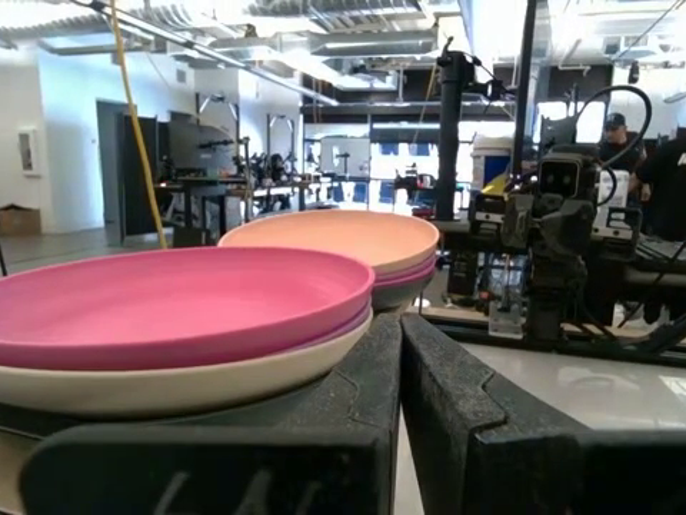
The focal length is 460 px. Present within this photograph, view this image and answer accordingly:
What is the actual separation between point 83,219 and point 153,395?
605.1 cm

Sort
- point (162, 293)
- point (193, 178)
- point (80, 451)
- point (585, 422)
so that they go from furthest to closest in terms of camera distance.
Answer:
point (193, 178), point (585, 422), point (162, 293), point (80, 451)

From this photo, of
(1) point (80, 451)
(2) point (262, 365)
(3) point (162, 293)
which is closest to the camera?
(1) point (80, 451)

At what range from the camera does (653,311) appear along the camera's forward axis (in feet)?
2.943

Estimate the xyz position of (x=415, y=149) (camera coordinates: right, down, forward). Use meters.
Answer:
(0.734, -1.091, 4.678)

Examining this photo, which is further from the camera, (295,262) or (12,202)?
(12,202)

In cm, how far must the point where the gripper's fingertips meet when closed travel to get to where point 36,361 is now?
15.7

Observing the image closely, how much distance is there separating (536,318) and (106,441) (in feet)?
2.372

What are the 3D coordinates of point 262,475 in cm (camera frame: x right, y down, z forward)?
(-0.6, 1.6, 3.5)

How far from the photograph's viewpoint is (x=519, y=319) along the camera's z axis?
0.740 metres

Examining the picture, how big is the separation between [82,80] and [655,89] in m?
6.127

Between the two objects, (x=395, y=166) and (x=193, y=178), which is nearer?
(x=193, y=178)

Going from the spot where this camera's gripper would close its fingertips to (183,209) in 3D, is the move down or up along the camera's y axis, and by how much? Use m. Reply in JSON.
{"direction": "up", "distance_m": 0.423}

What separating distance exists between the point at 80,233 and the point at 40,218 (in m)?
0.443

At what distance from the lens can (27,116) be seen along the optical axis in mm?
5069

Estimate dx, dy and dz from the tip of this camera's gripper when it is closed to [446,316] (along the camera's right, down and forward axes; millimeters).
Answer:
(163, 81, 672)

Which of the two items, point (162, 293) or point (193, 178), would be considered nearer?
point (162, 293)

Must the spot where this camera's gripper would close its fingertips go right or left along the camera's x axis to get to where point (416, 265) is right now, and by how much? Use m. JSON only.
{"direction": "right", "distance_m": 0.042}

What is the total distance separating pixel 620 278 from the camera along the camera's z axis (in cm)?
89.8

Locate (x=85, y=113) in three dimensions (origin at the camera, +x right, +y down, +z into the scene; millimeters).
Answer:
(-2937, -1636, 5348)

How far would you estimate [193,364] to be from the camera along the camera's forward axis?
7.41 inches

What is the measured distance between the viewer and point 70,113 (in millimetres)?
5240

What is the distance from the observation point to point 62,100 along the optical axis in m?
5.162

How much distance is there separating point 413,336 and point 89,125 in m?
6.240

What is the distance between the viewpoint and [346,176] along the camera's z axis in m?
4.838

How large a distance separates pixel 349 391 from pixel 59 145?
6.131 meters

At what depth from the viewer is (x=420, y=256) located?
0.352m
